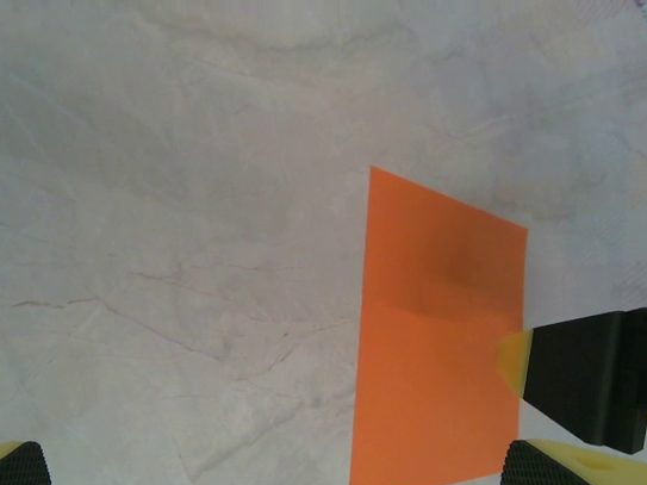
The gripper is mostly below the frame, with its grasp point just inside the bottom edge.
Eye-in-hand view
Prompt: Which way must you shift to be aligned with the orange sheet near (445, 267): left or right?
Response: Right.

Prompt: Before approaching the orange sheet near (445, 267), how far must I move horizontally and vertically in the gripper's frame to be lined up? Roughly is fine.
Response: 0.12 m to the right / 0.05 m down.

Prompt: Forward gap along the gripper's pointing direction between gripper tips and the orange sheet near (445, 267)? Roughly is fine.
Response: Roughly 0.22 m.

